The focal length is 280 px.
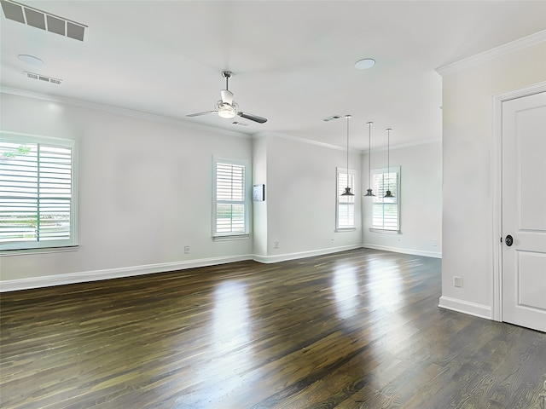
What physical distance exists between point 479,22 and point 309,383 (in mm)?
3450

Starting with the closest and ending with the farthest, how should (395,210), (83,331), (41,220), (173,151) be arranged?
(83,331), (41,220), (173,151), (395,210)

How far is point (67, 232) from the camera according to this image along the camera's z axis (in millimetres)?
4578

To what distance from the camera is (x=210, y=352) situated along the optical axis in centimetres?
246

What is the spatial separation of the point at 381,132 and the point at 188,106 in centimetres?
432

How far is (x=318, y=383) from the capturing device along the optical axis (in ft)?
6.62

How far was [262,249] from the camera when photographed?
21.6 feet

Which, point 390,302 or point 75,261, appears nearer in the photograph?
point 390,302

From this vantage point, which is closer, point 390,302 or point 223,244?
point 390,302

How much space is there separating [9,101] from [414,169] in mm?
8427

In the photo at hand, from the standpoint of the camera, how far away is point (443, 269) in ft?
11.6

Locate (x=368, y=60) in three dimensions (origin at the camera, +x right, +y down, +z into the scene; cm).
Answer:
(111, -168, 325)

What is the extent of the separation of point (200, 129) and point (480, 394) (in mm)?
5844

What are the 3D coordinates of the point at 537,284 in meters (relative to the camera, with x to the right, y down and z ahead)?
(2.67, 0.80, 2.82)

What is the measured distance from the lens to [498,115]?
3.08 m

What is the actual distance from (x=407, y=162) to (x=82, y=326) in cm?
776

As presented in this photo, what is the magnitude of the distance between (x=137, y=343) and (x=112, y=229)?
2.95m

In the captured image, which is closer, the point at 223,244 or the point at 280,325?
the point at 280,325

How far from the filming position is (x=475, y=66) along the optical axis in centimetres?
323

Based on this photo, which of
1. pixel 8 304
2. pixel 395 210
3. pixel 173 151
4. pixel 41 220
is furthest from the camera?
pixel 395 210

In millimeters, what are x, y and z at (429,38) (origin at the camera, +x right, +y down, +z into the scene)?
(1587, -1682, 2834)

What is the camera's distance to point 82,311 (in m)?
3.43

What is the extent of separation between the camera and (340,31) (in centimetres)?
272
